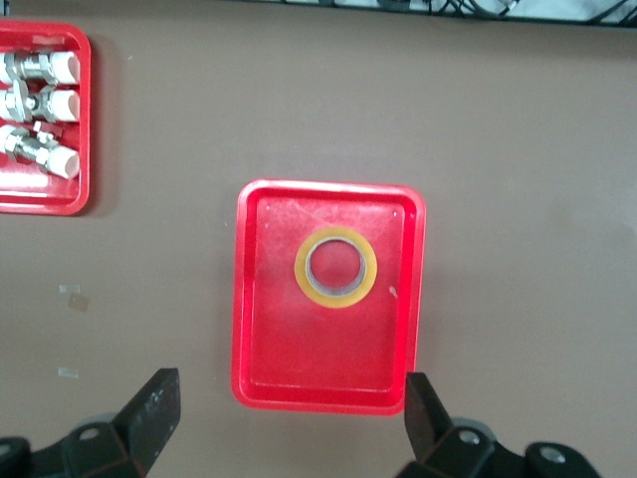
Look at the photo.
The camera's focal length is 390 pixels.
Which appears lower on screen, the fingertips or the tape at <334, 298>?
The fingertips

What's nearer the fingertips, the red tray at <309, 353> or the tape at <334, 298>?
The tape

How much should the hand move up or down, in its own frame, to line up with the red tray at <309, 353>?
Down 15.8 cm

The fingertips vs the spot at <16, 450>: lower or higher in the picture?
Higher

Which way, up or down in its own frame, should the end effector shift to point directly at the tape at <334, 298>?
Down

